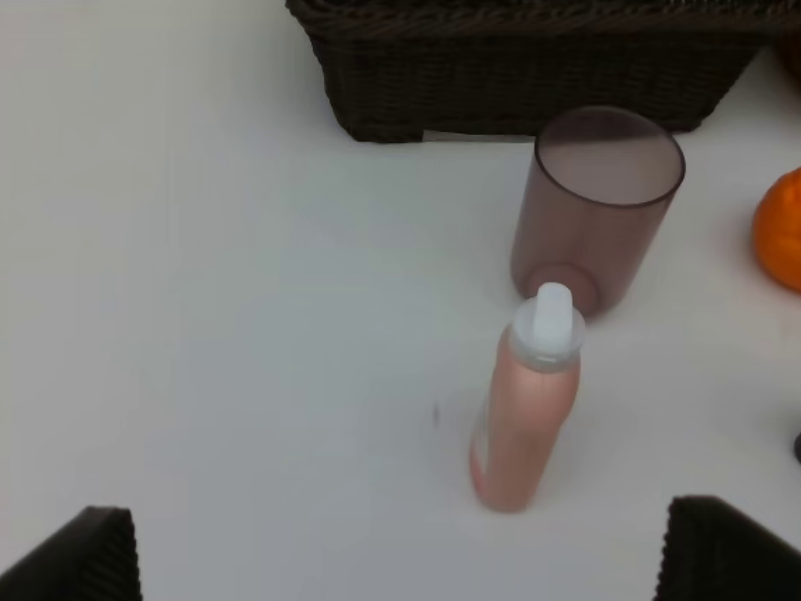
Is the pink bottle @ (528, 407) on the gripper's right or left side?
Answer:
right
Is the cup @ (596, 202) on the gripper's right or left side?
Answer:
right
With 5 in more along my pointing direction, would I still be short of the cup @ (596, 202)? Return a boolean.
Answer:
True
